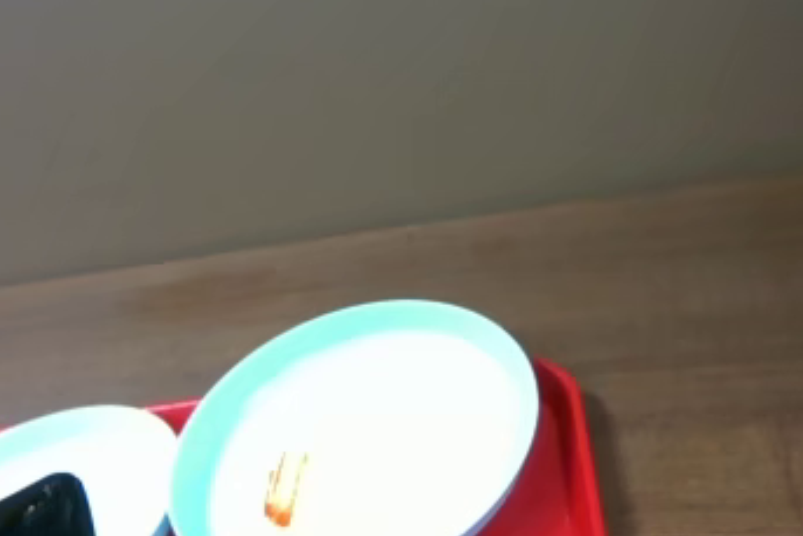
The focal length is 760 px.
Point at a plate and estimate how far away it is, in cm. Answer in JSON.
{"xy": [378, 403], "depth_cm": 41.3}
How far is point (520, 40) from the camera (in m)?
0.585
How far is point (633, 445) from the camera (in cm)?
36.0
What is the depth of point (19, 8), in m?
0.607
